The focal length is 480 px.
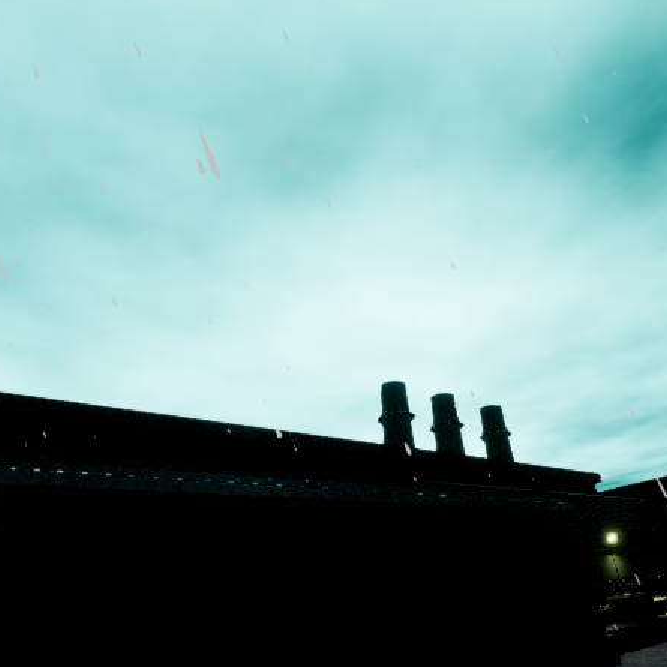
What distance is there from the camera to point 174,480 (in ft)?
14.4

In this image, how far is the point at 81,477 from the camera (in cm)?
405

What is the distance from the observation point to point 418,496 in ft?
18.8

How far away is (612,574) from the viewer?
830 inches

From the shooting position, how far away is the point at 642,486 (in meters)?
43.2
